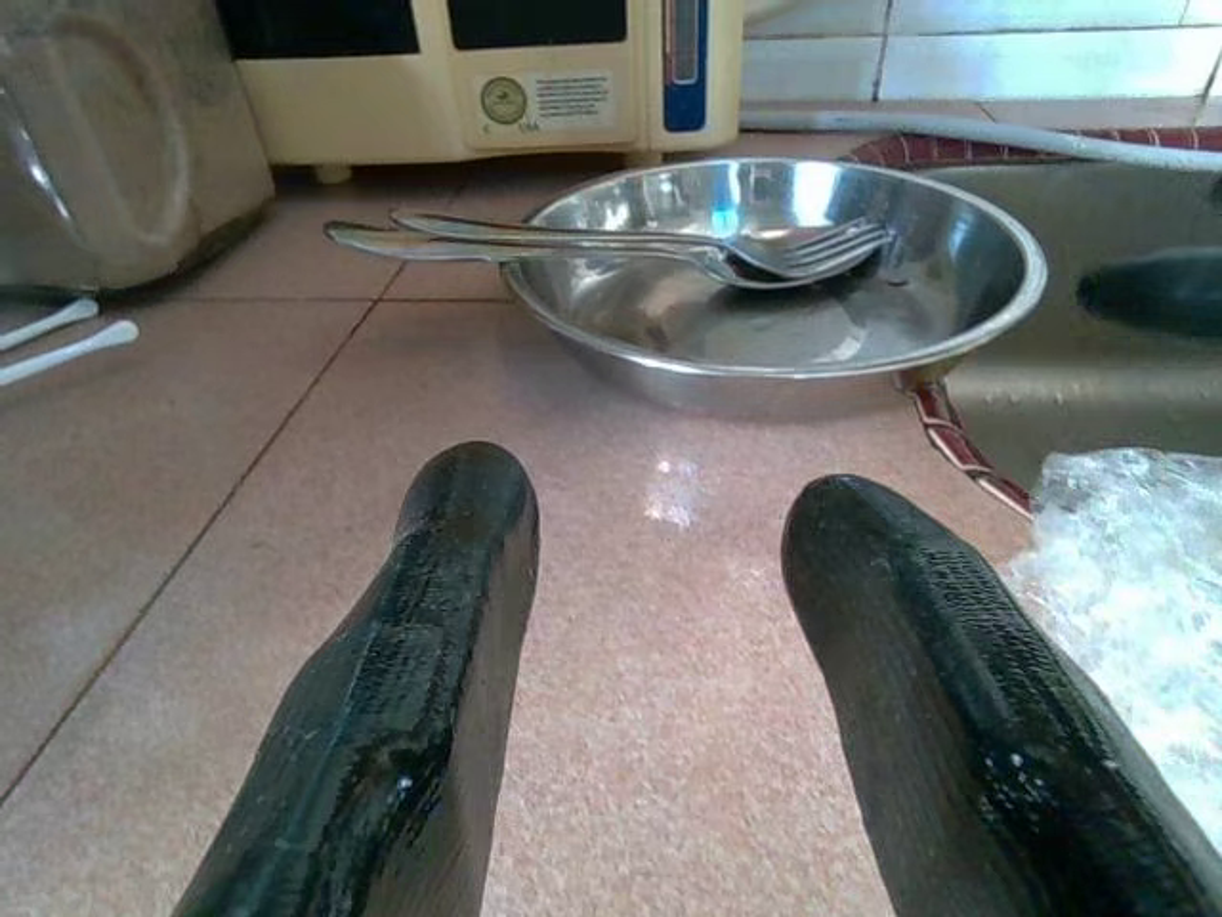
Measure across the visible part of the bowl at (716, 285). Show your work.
True size ≈ 15.5 cm
Edges: (508, 285), (1043, 285)
Size in pixels = 1043 - 508 = 535 px
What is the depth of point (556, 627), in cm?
17.0
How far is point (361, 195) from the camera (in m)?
0.373
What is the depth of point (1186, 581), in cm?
13.5
